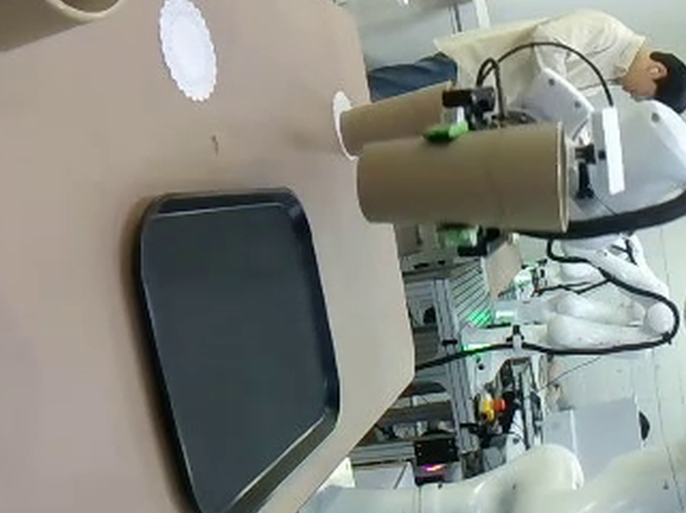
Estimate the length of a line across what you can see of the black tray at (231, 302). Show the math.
Physical size ≈ 25.8 cm
Edge pixels: (211, 196), (269, 492)
Size in the image = √((269 - 211)² + (492 - 196)²) = 302 px
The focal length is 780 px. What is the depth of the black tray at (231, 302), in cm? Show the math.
Depth = focal length × physical size / size in the image = 780 × 25.8 / 302 = 66.6 cm
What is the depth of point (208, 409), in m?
0.592
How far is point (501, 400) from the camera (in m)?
2.772
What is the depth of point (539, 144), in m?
0.561
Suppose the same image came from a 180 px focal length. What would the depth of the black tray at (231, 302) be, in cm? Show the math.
Depth = focal length × physical size / size in the image = 180 × 25.8 / 302 = 15.4 cm
